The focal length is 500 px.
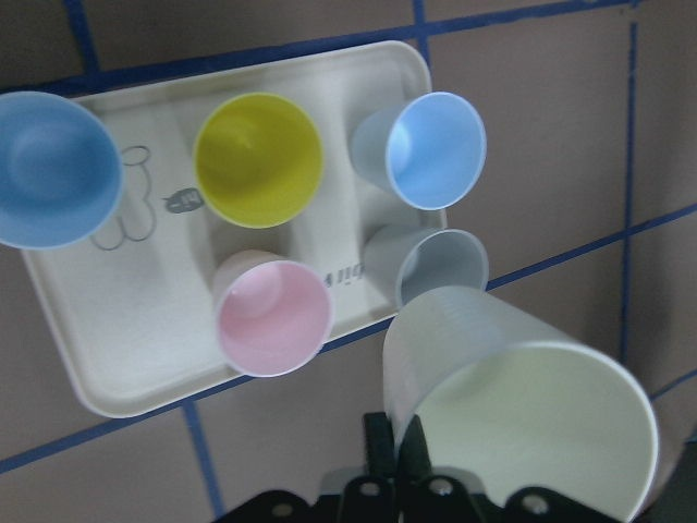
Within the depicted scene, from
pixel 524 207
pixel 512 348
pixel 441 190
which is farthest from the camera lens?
pixel 524 207

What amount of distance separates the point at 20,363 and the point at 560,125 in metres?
0.49

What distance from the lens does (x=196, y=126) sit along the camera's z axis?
13.57 inches

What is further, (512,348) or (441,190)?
(441,190)

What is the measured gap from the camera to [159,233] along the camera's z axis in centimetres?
35.3

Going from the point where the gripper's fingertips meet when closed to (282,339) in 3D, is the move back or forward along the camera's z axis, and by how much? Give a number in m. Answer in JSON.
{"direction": "forward", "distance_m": 0.193}

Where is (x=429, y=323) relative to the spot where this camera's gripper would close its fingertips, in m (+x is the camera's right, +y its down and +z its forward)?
(0.014, -0.037, 0.012)

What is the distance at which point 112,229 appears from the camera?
0.34 m

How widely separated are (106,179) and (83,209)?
1.03 inches

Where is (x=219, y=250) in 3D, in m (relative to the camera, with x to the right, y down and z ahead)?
(-0.098, -0.010, 0.373)

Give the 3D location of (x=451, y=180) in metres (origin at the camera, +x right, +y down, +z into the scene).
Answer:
(0.072, -0.060, 0.365)

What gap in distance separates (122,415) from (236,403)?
3.37 inches

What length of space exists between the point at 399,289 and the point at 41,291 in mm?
234

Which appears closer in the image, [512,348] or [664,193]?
[512,348]

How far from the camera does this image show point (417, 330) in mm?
174

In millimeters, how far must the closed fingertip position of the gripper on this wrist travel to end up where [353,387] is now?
299

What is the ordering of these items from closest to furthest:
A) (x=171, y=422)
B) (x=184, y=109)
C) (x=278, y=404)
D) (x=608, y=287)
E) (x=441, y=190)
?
(x=184, y=109)
(x=441, y=190)
(x=171, y=422)
(x=278, y=404)
(x=608, y=287)

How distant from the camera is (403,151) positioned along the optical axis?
1.342ft

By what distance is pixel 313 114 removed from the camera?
375mm

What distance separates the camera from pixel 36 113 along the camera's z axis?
268mm

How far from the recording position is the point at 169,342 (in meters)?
0.37

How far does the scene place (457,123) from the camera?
0.35 meters

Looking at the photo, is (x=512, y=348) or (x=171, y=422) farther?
(x=171, y=422)

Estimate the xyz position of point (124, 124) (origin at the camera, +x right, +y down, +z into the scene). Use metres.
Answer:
(-0.146, -0.090, 0.326)

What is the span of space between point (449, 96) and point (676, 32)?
35.4cm

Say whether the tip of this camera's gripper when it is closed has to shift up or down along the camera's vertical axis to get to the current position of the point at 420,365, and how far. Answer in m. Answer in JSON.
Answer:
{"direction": "up", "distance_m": 0.028}

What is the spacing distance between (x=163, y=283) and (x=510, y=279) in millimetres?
326
